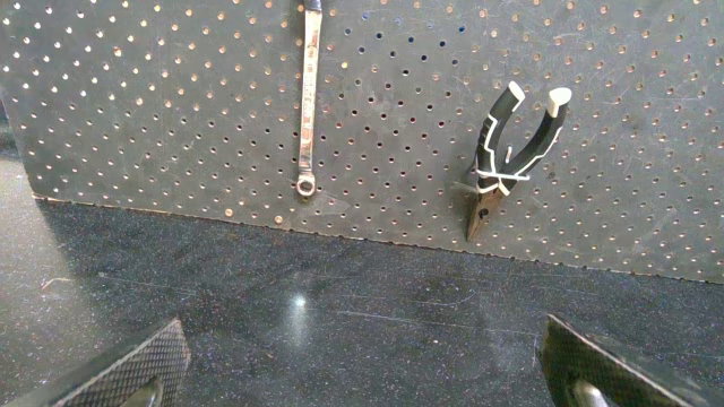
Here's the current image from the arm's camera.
| the silver wrench at [308, 102] above/below tool axis (wrist cam) (m; count up as positive) | 0.011 |
| fingertip plane to the silver wrench at [308, 102] (m) | 0.251 |
| L/R offset to the silver wrench at [308, 102] (m; positive means right) | -0.056 |
